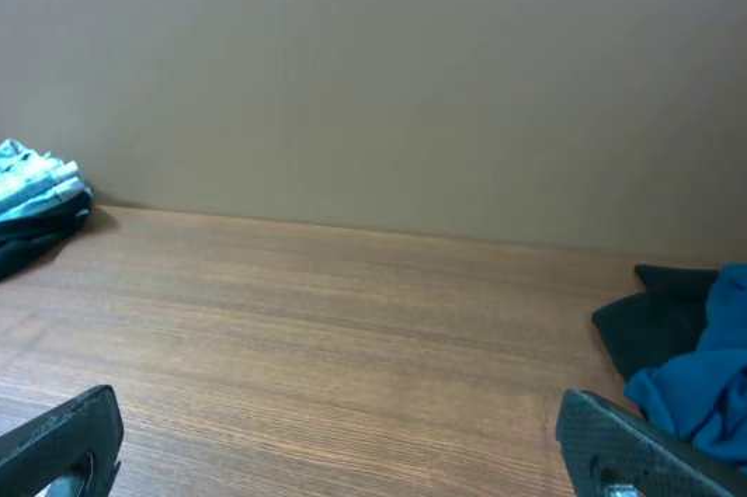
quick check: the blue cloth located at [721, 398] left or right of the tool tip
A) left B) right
B
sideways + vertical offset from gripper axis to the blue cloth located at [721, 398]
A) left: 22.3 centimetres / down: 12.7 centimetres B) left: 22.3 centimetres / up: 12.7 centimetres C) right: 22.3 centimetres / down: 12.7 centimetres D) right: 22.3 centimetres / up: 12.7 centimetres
C
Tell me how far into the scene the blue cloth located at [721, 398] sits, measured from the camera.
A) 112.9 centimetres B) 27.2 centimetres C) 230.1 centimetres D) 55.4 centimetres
B
